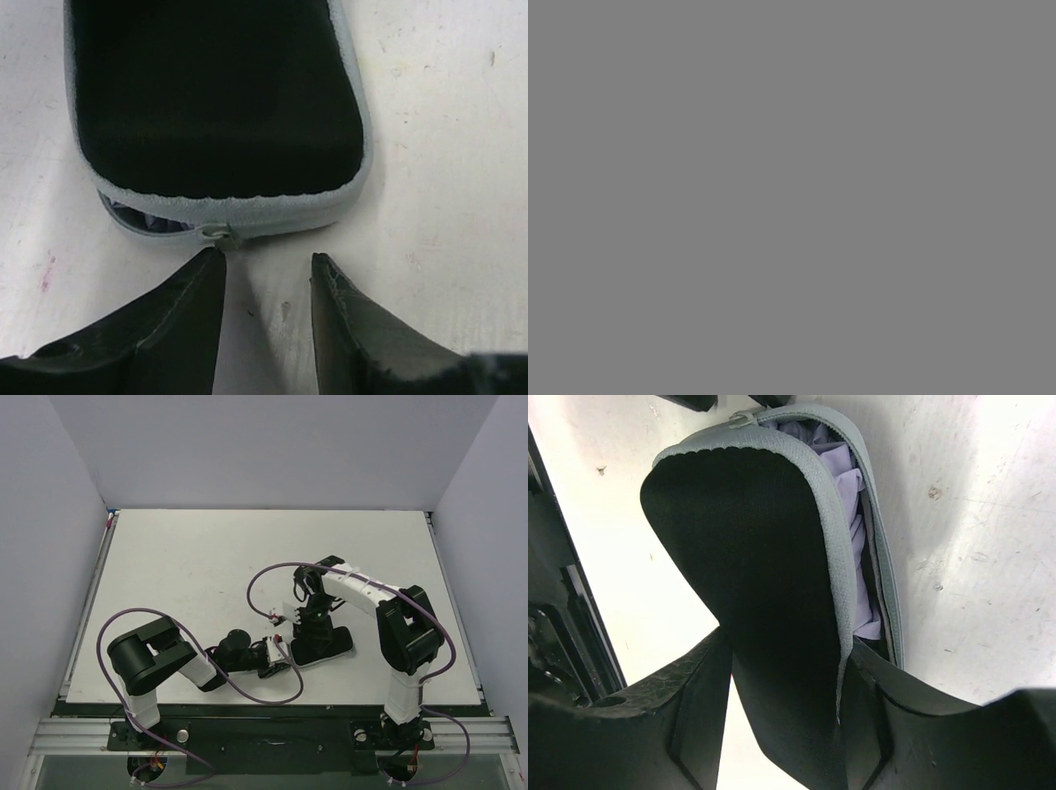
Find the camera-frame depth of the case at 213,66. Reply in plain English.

Looks like 11.9 cm.

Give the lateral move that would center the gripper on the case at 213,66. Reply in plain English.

1.2 cm to the left, roughly.

